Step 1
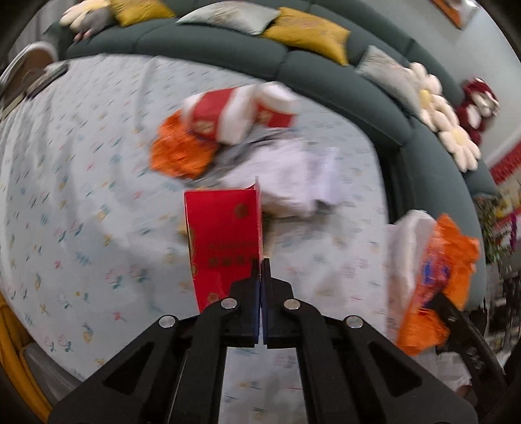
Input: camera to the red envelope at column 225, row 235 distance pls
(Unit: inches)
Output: 4.9 inches
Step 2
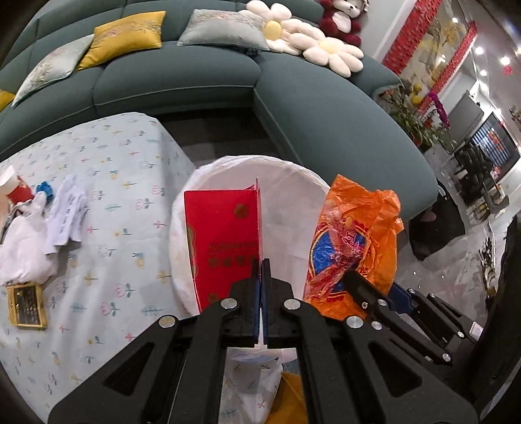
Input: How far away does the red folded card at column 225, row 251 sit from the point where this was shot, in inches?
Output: 4.9 inches
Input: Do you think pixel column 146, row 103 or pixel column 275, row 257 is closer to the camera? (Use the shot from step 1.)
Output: pixel column 275, row 257
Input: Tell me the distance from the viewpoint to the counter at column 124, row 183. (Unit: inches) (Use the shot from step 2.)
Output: 8.9 inches
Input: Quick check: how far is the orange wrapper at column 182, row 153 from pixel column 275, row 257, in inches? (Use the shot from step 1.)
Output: 6.6 inches
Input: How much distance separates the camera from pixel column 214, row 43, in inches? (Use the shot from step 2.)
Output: 26.0 inches
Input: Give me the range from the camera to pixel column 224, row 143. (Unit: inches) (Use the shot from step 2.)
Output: 37.2 inches
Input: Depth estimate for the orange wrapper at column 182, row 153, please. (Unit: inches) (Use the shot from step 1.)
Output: 9.0 inches
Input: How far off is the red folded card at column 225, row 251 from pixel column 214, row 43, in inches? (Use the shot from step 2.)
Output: 38.5 inches
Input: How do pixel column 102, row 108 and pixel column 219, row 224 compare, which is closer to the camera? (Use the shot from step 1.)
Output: pixel column 219, row 224
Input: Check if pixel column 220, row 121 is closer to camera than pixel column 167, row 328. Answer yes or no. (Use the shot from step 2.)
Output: no
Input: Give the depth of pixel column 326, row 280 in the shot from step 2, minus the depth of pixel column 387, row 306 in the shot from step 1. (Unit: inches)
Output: -3.0 inches
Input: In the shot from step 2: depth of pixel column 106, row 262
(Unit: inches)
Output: 6.8 inches
